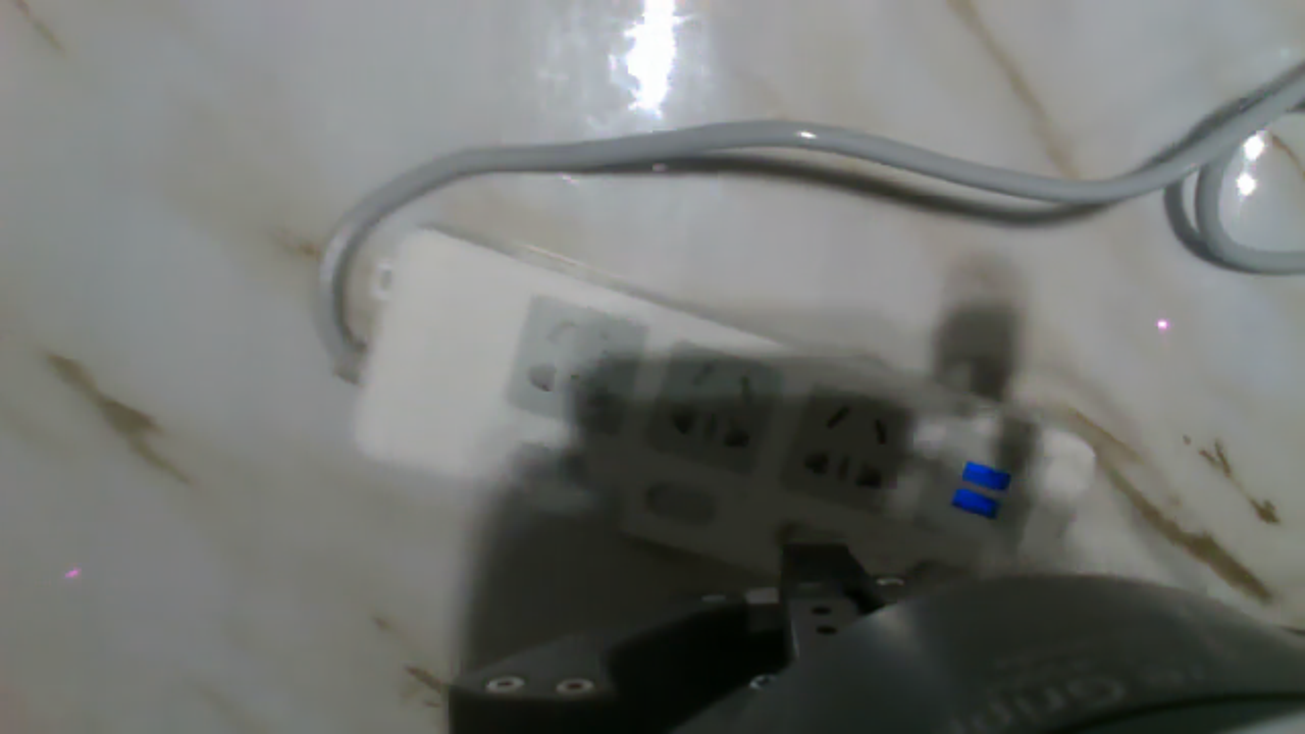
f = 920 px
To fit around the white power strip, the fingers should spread 6.8 cm.
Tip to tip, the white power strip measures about 20.6 cm.
